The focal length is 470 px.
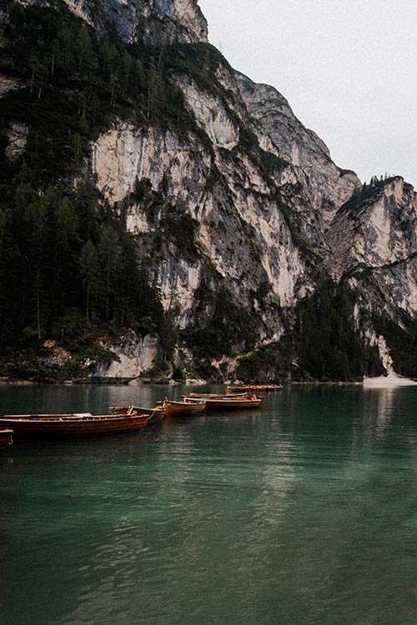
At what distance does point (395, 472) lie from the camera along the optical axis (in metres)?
26.8

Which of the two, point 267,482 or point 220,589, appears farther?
point 267,482

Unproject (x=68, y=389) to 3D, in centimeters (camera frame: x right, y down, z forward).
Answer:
(-2162, 1194, 7325)

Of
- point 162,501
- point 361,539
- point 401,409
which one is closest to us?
point 361,539

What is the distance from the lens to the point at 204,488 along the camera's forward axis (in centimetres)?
2178

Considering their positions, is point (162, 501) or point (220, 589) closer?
point (220, 589)

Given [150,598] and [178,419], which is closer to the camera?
[150,598]

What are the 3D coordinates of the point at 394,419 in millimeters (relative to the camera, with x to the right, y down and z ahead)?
(21533, 12380, 54688)

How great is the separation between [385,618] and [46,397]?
52.9 metres

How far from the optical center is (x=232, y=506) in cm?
1909

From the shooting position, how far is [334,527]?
1703 cm

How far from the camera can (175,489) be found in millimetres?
21547

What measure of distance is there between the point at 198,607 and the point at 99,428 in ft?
80.8

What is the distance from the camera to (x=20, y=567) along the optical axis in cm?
1281

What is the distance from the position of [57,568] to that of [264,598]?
18.4 ft

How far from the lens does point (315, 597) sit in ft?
38.2

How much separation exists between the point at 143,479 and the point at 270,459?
9430 mm

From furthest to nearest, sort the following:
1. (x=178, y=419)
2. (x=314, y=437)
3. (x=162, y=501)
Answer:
(x=178, y=419), (x=314, y=437), (x=162, y=501)

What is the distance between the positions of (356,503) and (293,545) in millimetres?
6161

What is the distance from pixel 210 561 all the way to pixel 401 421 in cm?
4511

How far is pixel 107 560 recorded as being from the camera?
1343 centimetres

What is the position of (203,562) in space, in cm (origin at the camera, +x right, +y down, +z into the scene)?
(-16, 716, 1358)

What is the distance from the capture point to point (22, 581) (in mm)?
12023
